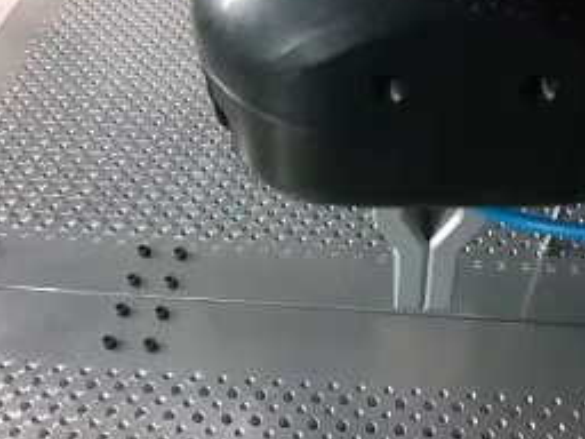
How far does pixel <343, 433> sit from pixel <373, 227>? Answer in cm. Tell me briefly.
Pixel <373, 227> and pixel <343, 433> sit about 19.6 centimetres from each other.
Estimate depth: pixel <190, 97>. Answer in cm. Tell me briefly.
Looking through the camera, pixel <190, 97> is about 73.9 centimetres away.
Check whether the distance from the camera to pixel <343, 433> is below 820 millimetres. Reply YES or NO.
YES.
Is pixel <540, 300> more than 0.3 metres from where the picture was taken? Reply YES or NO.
YES.
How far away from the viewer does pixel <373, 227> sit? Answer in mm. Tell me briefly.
The camera sees pixel <373, 227> at a depth of 600 millimetres.
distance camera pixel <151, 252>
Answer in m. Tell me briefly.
The distance between the lens and pixel <151, 252> is 0.594 metres.
